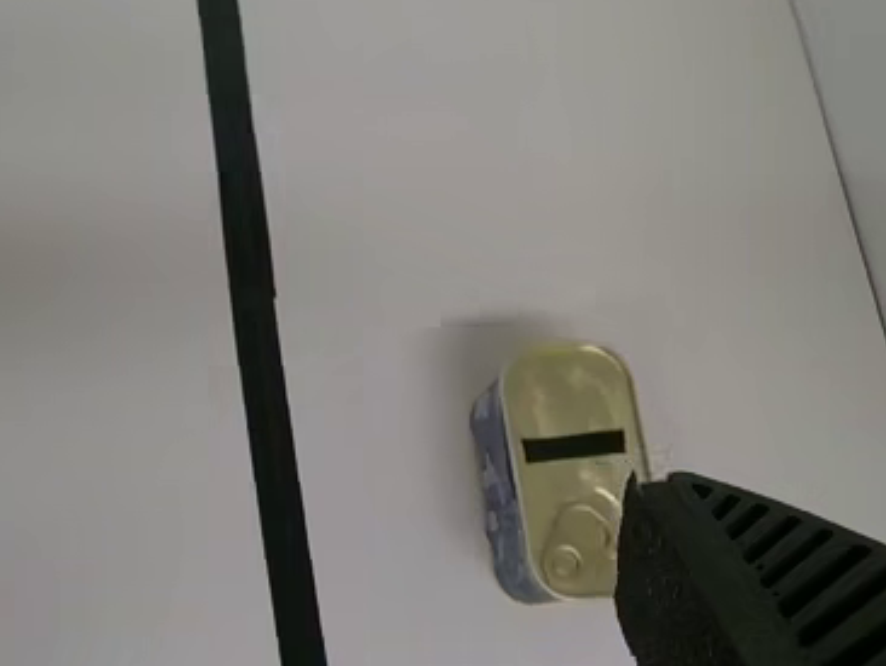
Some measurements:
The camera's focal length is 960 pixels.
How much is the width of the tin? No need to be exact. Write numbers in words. seven centimetres
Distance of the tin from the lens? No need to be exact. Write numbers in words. thirty-seven centimetres
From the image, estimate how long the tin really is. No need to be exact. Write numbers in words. ten centimetres
